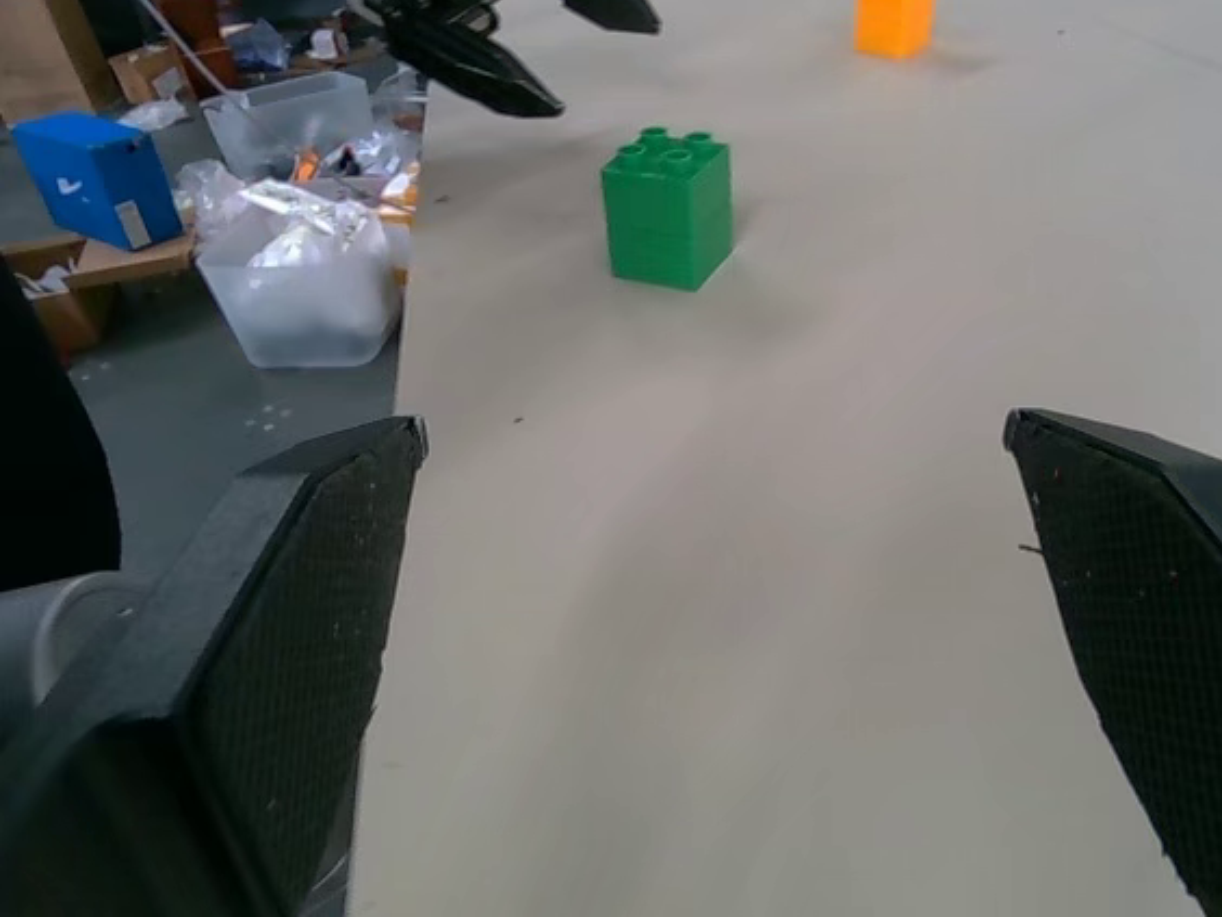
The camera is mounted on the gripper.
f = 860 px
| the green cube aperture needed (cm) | 4.1 |
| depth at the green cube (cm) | 25.5 |
